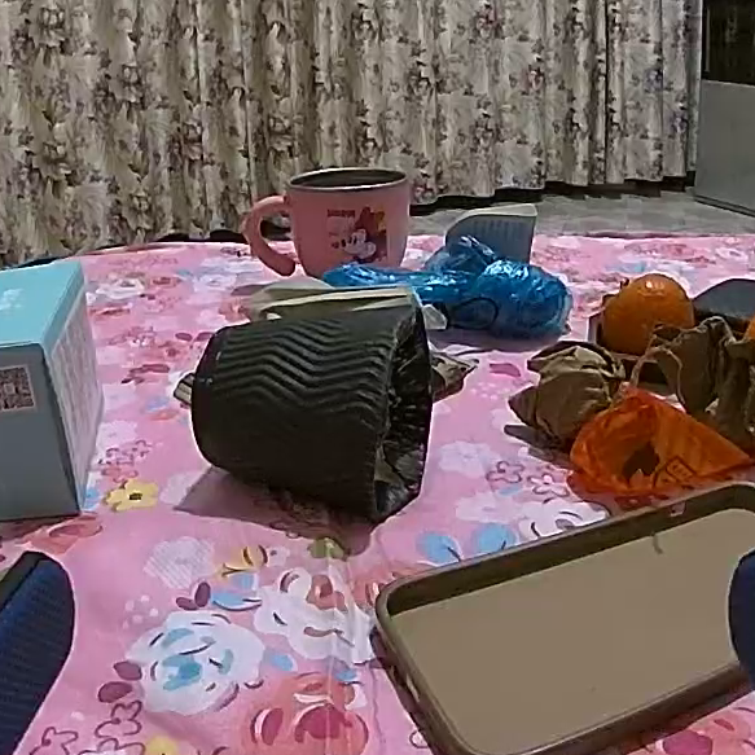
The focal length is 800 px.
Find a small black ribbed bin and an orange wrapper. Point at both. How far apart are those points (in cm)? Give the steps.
Small black ribbed bin: pixel (314, 408), depth ≈ 25.9 cm
Orange wrapper: pixel (644, 447), depth ≈ 27.6 cm
Offset in the image plane ≈ 11.7 cm
Depth offset = 27.6 − 25.9 = 1.7 cm
Distance = √(offset in the image plane² + depth offset²) = √(11.7² + 1.7²) = 11.8 cm
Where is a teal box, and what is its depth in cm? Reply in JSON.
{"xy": [22, 393], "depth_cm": 25.5}
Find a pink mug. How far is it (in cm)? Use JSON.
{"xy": [346, 240], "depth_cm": 48.9}
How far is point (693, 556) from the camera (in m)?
0.24
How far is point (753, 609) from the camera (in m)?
0.10
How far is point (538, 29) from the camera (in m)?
2.76
